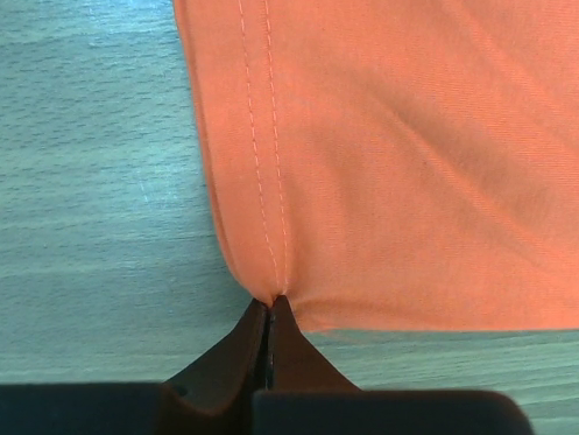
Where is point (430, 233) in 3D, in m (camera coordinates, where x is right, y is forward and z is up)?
(0.044, 0.141, -0.005)

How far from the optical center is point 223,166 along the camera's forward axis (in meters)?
0.130

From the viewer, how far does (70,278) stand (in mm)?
146

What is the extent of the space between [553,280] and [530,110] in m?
0.060

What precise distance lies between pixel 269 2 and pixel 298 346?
0.081 metres

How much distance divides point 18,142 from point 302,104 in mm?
79

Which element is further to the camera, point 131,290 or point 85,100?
point 131,290

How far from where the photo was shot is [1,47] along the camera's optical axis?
0.116 metres

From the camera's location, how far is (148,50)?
4.61 inches

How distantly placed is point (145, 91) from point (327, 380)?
0.286 feet

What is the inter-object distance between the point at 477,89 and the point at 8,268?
150 mm

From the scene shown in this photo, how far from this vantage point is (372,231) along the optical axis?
140 millimetres

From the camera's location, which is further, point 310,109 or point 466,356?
point 466,356

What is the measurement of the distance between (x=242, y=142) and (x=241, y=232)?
0.090 feet

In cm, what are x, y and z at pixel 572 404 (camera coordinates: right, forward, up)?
(11.3, 17.5, -7.4)

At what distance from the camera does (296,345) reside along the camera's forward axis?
97 millimetres

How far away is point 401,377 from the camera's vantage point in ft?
0.548

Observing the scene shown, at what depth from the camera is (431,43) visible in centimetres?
11.8

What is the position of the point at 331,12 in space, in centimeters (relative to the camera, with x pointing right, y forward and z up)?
(1.0, 11.4, 5.0)

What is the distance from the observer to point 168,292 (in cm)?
14.9
